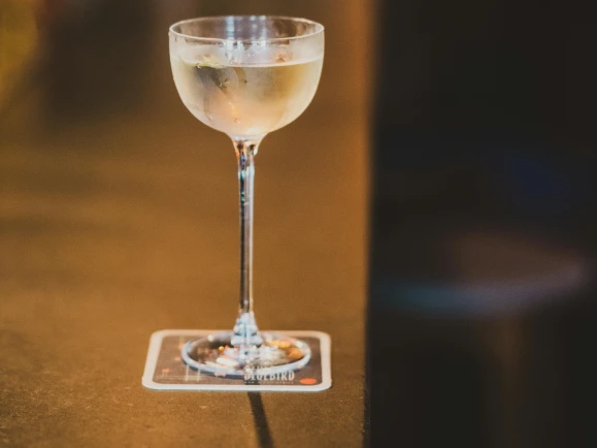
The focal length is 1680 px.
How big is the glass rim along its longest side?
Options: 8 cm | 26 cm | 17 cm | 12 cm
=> 8 cm
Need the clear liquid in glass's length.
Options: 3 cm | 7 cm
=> 7 cm
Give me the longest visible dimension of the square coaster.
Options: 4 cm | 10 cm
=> 10 cm
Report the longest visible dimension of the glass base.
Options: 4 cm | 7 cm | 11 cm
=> 7 cm
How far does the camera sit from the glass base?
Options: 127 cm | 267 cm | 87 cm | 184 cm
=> 87 cm
